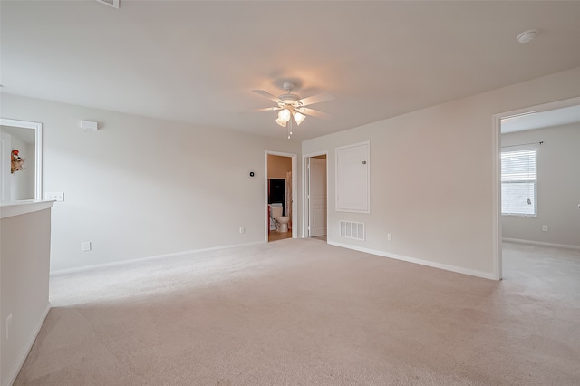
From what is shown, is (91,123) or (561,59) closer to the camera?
(561,59)

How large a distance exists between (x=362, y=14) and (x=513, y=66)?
1.95 metres

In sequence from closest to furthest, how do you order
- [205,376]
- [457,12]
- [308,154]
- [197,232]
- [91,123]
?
[205,376], [457,12], [91,123], [197,232], [308,154]

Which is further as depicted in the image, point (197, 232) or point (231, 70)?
point (197, 232)

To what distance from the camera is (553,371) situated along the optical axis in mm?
1557

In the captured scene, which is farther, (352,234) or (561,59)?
(352,234)

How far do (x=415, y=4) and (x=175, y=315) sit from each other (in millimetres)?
3178

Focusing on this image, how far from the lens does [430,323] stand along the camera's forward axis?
215 cm

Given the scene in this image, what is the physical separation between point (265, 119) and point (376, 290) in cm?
315

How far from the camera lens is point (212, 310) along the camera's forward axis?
2418mm

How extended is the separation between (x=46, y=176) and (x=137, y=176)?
1089 millimetres

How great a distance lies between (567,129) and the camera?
4.91 m

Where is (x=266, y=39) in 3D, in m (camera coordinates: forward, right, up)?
(2.13, -0.20, 1.31)

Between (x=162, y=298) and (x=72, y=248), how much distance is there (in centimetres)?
207

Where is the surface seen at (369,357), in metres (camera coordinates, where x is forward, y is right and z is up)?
(1.70, 0.54, -1.12)

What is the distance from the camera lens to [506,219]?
5.82 meters

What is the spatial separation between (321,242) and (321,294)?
9.76 ft

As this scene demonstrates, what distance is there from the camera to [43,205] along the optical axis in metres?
2.14

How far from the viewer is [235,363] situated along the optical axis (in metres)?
1.65

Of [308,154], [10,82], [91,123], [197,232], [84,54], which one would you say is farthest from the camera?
[308,154]

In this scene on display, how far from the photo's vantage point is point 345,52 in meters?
2.32

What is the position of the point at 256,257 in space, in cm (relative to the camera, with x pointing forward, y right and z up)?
(439, -58, -114)

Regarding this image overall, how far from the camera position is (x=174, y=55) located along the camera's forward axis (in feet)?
7.82
